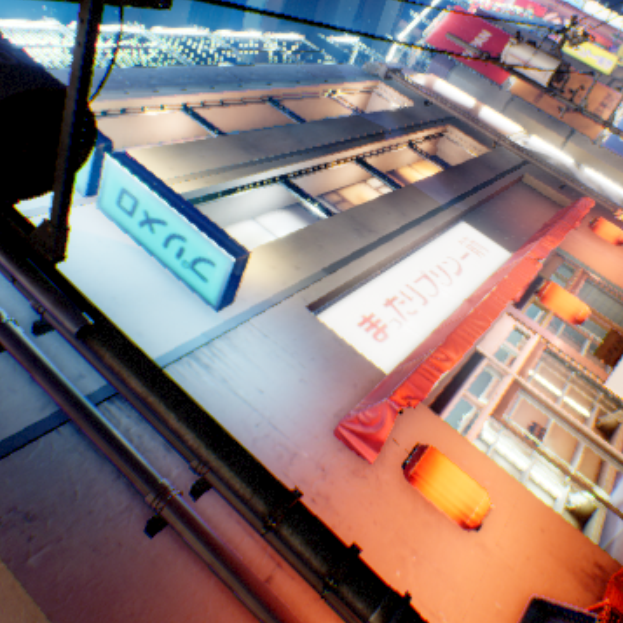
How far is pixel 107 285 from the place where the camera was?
757 centimetres

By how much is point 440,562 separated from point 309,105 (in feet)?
43.4

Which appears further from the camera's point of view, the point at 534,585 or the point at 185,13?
the point at 185,13

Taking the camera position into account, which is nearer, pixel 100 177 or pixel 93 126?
pixel 93 126

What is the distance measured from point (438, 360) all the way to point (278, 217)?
6.04m

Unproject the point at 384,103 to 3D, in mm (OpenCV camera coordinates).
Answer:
(2551, -7243, 18344)

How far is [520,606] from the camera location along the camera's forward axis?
20.0 ft

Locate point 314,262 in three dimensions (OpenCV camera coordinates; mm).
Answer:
(106, -859, 9302)

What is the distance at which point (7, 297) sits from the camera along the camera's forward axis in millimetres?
6991

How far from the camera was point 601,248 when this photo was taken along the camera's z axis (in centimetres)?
1382

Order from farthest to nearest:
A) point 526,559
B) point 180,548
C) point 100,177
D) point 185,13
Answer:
point 185,13
point 100,177
point 526,559
point 180,548

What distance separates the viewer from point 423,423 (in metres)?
7.50

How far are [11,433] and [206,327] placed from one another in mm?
2354

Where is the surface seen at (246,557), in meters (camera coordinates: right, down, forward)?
(-0.51, 2.16, 5.70)

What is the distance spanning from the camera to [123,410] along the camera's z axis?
21.0 feet

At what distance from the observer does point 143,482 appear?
219 inches

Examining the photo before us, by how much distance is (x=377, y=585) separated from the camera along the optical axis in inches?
123

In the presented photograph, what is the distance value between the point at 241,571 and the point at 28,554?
1.67 metres

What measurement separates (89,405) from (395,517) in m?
3.31

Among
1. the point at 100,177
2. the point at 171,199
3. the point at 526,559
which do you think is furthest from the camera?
the point at 100,177

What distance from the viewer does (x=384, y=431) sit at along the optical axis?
6423 millimetres

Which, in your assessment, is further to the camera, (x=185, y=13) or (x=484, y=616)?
(x=185, y=13)

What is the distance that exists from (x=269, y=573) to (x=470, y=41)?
2383 centimetres
